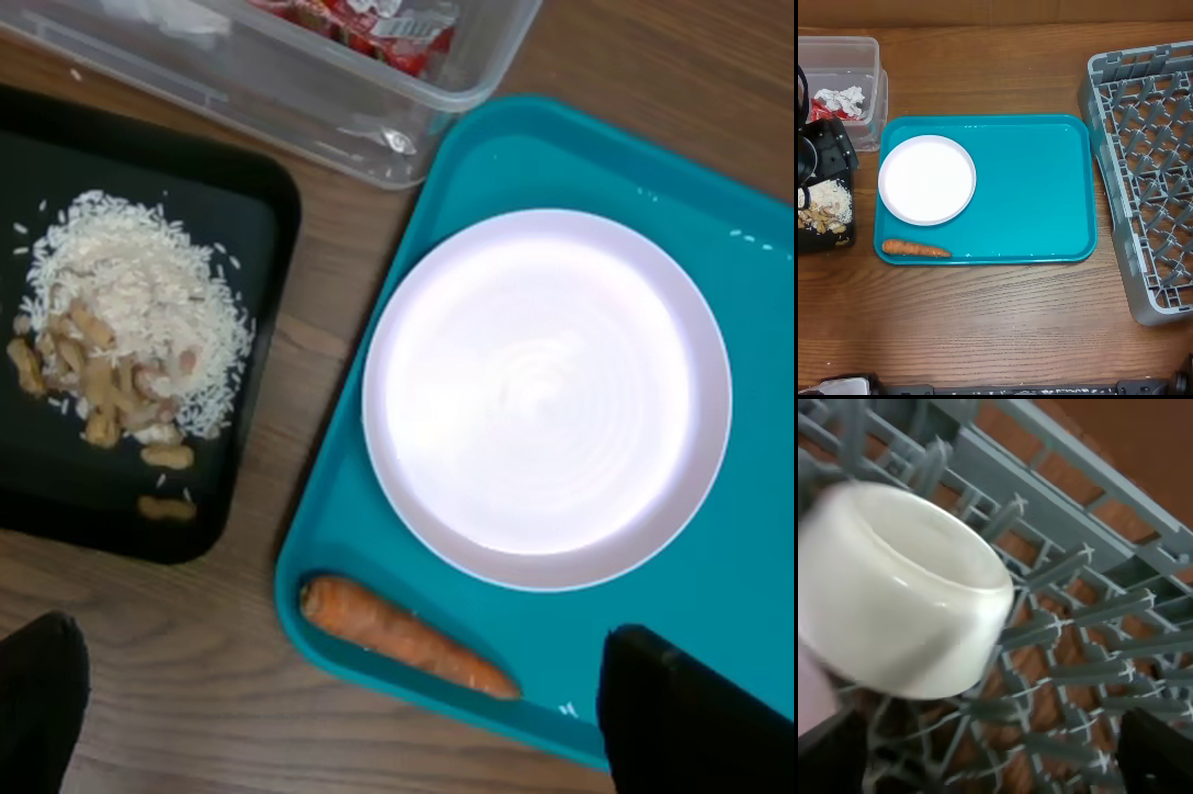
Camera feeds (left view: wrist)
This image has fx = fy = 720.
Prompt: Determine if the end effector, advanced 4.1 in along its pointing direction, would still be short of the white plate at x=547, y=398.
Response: yes

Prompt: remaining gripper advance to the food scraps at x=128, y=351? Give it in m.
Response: 0.24 m

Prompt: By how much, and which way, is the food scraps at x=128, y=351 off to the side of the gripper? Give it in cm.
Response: 10 cm to the left

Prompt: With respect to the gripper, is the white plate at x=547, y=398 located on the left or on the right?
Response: right

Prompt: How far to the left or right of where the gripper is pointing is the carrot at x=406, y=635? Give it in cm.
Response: 3 cm to the right

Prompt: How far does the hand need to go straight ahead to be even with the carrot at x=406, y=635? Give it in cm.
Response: 19 cm

